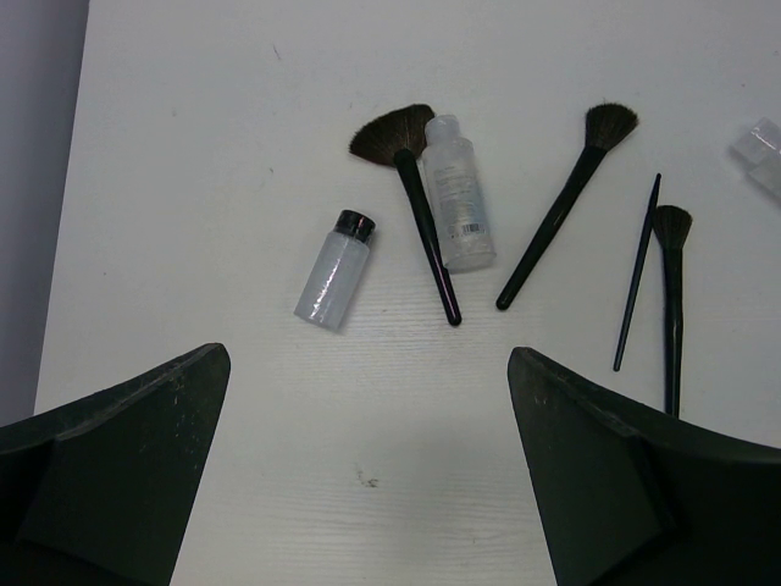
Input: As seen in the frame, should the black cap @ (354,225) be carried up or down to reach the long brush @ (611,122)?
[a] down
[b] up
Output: b
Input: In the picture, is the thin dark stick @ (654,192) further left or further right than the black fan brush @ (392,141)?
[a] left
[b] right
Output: b
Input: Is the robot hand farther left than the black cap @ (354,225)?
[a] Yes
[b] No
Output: b
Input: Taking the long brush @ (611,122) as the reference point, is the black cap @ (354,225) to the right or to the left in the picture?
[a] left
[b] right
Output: a
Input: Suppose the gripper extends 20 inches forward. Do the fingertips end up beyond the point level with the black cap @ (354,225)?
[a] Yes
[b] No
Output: a
